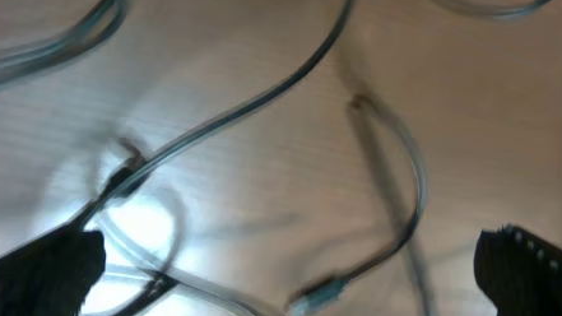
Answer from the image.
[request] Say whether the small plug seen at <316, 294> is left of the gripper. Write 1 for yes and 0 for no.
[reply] 0
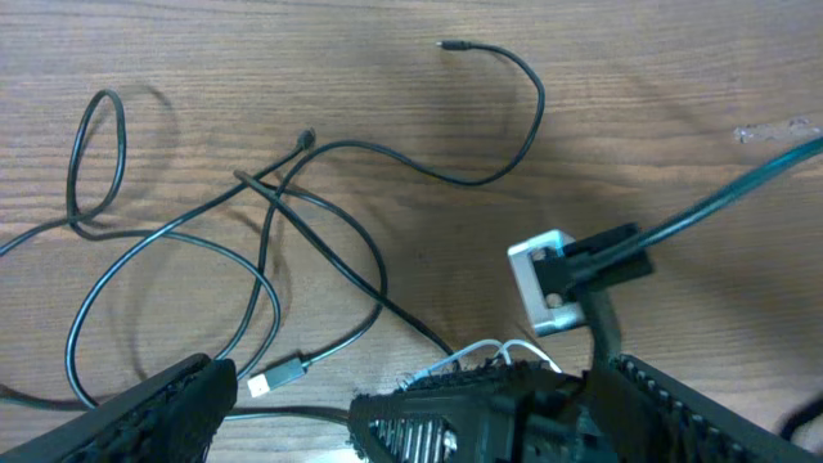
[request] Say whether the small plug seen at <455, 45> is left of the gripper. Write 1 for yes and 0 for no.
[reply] 0
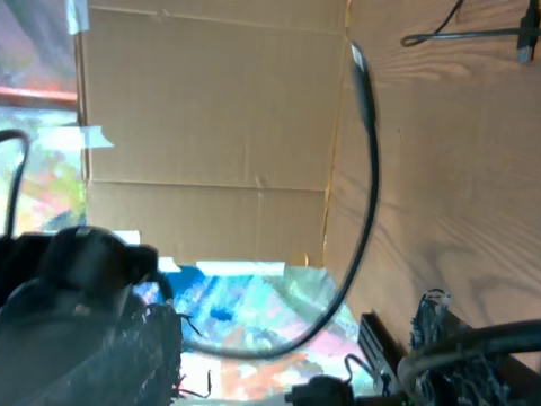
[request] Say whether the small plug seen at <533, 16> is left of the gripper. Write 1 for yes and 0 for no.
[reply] 0
